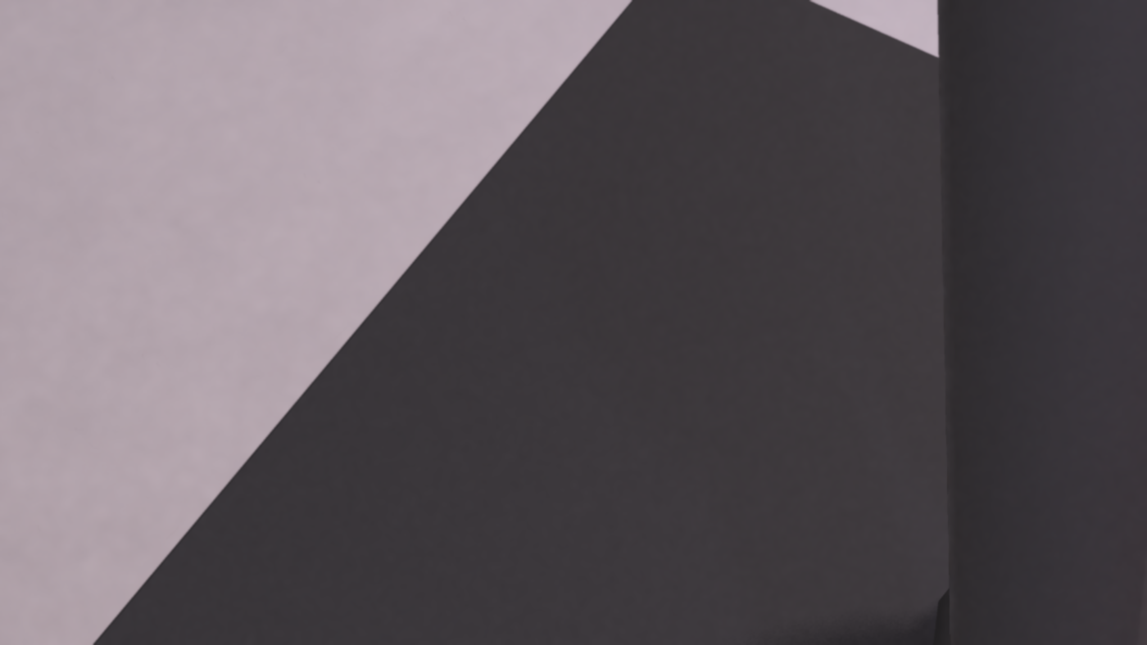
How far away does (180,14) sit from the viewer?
1.956 meters

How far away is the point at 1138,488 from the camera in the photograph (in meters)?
0.511

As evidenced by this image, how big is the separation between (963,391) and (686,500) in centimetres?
41.1

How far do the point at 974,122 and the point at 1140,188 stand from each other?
0.032 m

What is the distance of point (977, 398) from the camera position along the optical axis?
501mm

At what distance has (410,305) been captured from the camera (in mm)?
965

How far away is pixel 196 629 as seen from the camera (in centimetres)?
87.9

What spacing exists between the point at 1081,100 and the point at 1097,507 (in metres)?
0.128

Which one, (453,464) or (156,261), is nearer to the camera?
(453,464)

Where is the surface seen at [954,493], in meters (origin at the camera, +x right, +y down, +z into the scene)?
(0.086, 0.039, 0.548)

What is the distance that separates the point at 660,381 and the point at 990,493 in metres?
0.425

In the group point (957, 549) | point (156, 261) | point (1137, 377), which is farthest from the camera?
point (156, 261)

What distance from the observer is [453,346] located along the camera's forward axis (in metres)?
0.953

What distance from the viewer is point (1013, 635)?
1.851ft

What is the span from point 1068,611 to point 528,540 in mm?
377

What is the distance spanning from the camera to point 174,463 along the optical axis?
1.703 metres

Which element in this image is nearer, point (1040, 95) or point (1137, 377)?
point (1040, 95)

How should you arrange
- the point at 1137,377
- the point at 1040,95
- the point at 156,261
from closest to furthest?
the point at 1040,95 < the point at 1137,377 < the point at 156,261

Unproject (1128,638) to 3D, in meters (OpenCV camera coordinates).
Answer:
(0.129, 0.073, 0.562)

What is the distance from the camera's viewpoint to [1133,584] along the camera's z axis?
54.3cm

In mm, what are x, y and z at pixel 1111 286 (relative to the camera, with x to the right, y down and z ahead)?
(101, -7, 452)

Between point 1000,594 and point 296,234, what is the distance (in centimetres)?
131.3
